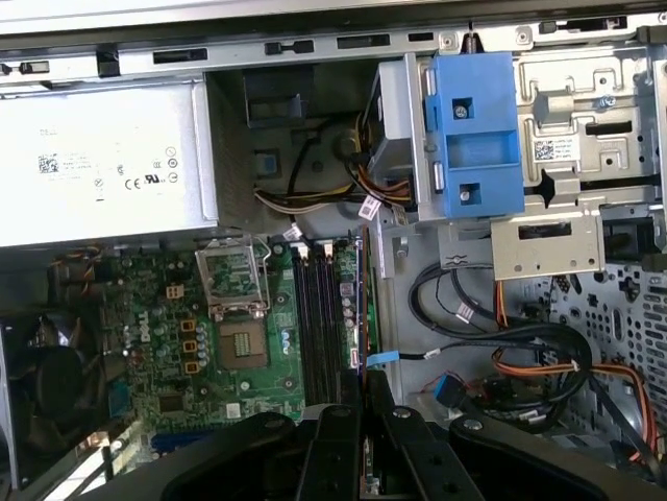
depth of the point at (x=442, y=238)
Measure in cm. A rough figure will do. Approx. 32 cm.
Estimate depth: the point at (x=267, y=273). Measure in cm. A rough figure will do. Approx. 36 cm.
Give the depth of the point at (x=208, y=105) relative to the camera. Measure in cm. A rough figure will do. Approx. 22 cm.
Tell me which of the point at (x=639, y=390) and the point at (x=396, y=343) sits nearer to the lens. The point at (x=639, y=390).
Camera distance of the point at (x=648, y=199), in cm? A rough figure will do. Approx. 22 cm.
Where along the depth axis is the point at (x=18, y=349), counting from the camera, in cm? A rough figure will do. Approx. 23 cm.
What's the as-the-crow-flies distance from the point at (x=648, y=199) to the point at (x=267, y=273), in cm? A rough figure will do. Approx. 27 cm.
